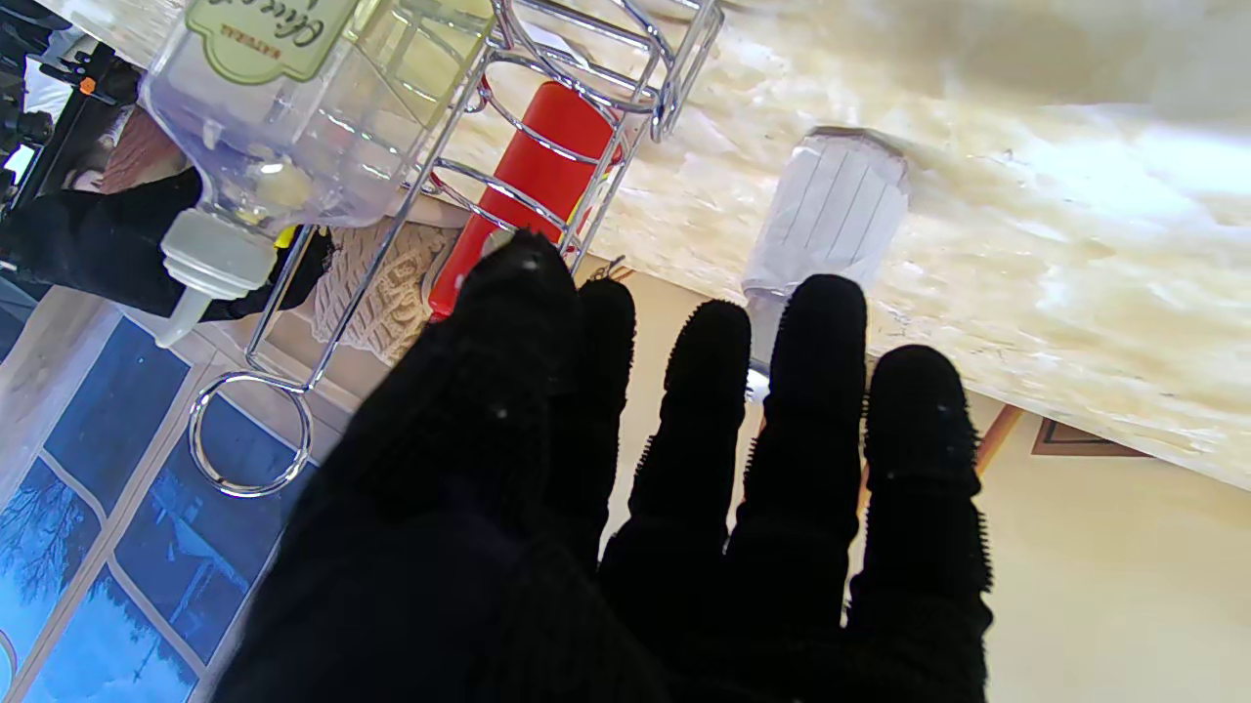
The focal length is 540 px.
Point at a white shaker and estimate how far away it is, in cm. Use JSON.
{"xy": [832, 221], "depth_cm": 17.2}
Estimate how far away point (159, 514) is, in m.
0.596
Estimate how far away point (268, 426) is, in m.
0.564
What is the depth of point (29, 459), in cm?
71.9
